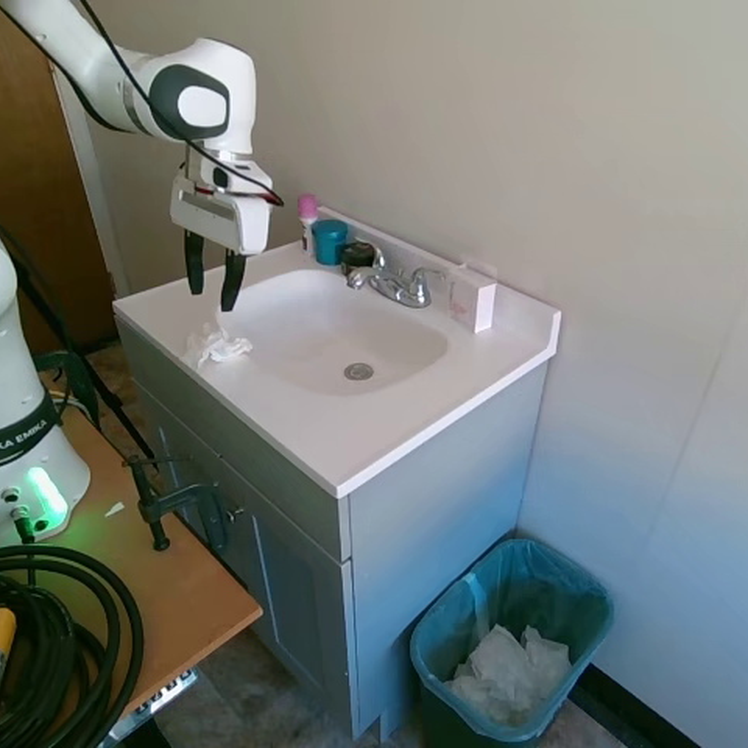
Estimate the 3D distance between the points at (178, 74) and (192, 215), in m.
0.220
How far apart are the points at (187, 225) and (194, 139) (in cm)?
17.1
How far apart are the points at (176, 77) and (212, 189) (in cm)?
15.8
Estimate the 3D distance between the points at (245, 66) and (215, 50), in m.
0.041
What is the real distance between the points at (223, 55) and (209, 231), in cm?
22.7
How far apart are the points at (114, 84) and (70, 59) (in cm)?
5.1
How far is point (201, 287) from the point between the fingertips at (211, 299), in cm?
4.1
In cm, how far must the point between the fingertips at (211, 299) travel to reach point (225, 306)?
4.9
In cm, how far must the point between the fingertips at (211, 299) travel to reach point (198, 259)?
6.6
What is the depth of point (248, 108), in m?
0.810
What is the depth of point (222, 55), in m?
0.764
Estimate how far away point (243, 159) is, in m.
0.831
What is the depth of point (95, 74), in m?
0.734
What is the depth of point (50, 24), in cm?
67.0
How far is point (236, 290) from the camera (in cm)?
88.5
